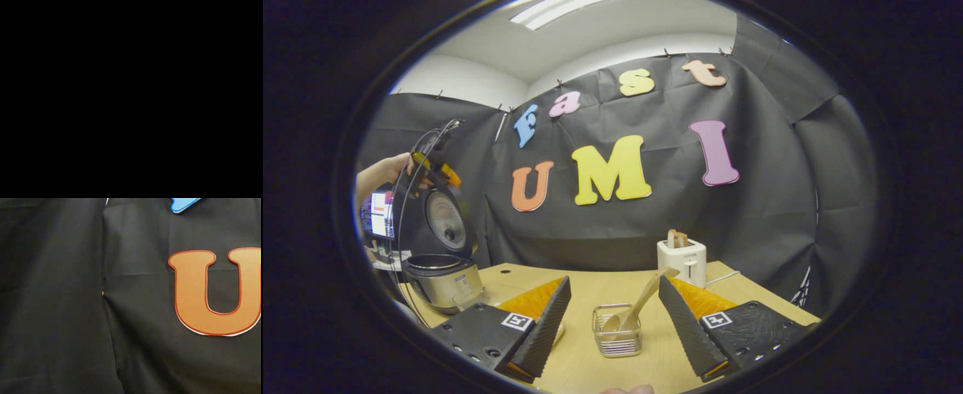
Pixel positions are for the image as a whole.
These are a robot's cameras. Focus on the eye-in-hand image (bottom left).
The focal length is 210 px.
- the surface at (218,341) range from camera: 53 centimetres
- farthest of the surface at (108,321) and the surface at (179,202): the surface at (108,321)
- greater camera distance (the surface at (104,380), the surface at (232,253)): the surface at (104,380)
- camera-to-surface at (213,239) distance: 57 centimetres
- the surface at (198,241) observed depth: 60 centimetres
